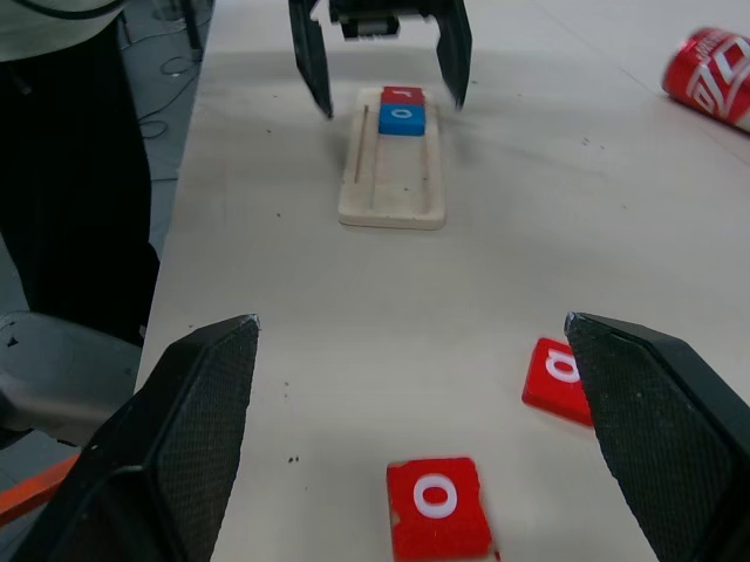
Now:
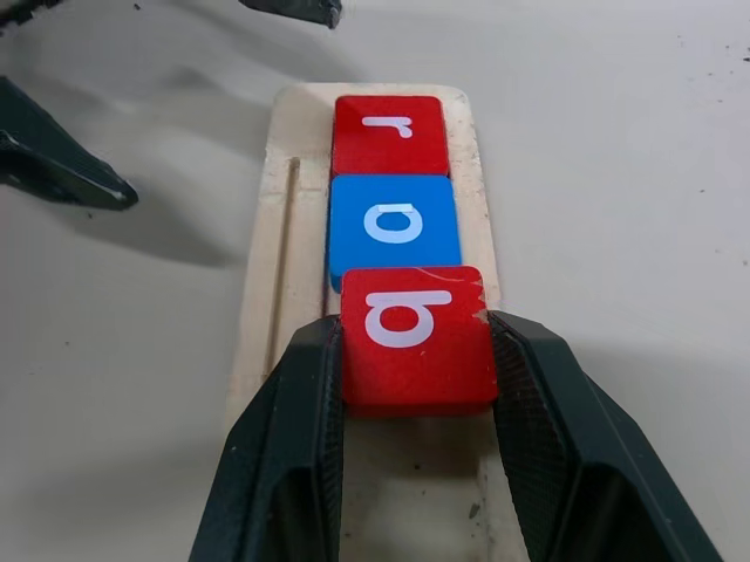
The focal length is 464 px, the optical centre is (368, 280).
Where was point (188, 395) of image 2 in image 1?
[338, 269]
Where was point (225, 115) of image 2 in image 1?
[322, 169]
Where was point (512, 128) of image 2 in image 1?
[466, 168]
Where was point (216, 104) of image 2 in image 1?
[315, 165]
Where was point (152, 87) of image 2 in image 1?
[280, 159]
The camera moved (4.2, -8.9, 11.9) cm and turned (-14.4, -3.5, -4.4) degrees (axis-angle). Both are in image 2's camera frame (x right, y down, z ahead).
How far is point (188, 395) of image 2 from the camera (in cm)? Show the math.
In image 1: (338, 269)
Lens distortion: small
Corrected for the turn = (338, 269) rotated by (14.4, 3.5, 4.4) degrees = (371, 148)
Disparity in y = 148 − 395 = -247 px
Pixels from centre = 148 − 280 = -132 px
Depth = (focal length × move down − pixels from centre × move ahead) / disparity = (464 × (-8.9) − (-132) × 11.9) / (-247) = (-4129.6 − (-1570.8)) / (-247) = -2558.8 / (-247) = 10.4 cm
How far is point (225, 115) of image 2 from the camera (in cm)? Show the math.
In image 1: (322, 169)
Lens distortion: small
Corrected for the turn = (322, 169) rotated by (14.4, 3.5, 4.4) degrees = (362, 33)
Disparity in x = 362 − 225 = 137 px
Pixels from centre = 362 − 368 = -6 px
Depth = (focal length × move right − pixels from centre × move ahead) / disparity = (464 × 4.2 − (-6) × 11.9) / 137 = (1948.8 − (-71.4)) / 137 = 2020.2 / 137 = 14.7 cm
